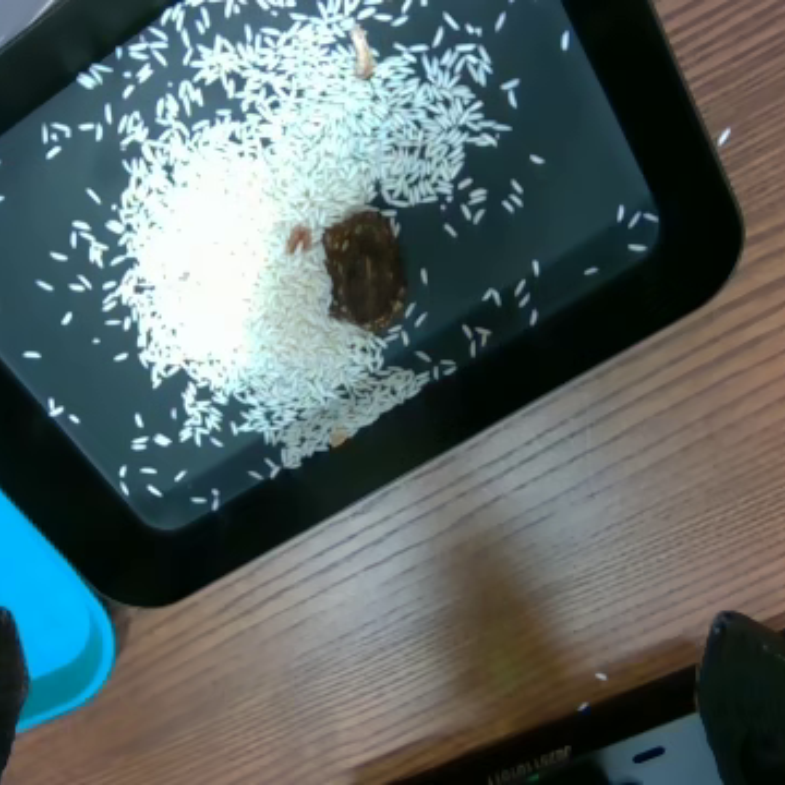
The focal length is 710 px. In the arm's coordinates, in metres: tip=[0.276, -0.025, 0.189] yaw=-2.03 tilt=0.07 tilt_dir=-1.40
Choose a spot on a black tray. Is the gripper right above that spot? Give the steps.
Black tray: at (149, 546)
Going straight down, the gripper lands at: (334, 300)
Gap right in the image ≈ -0.082 m
Gap up in the image ≈ -0.112 m
Image right, in the arm's axes = (cos(yaw), sin(yaw)) = (cos(-2.03), sin(-2.03)) = (-0.443, -0.896)
Image up, in the arm's axes = (-sin(yaw), cos(yaw)) = (0.896, -0.443)
Move = gap right × image right + gap up × image up = -0.082 × (-0.443, -0.896) + (-0.112) × (0.896, -0.443) = (-0.064, 0.123) m
Goal = tip + move = (0.276, -0.025) + (-0.064, 0.123) = (0.212, 0.098) m
Length of the move = √((-0.064)² + 0.123²) = 0.139 m
Lined up (within 0.02 m)? 0.139 ≥ 0.02, so no
